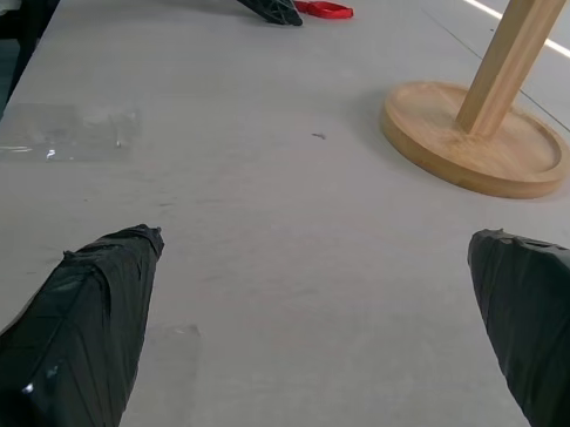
how far away is the spot at pixel (119, 386) from the camera in this shot 3 inches
how far away is the spot at pixel (537, 263) from the camera in this shot 3 inches
how far away is the spot at pixel (354, 361) from the camera in this shot 7 inches
how far away is the spot at pixel (260, 400) from the camera in this shot 6 inches
how far away is the spot at pixel (460, 216) from the camera in this shot 10 inches
how far away is the spot at pixel (209, 185) from the camera in this shot 9 inches
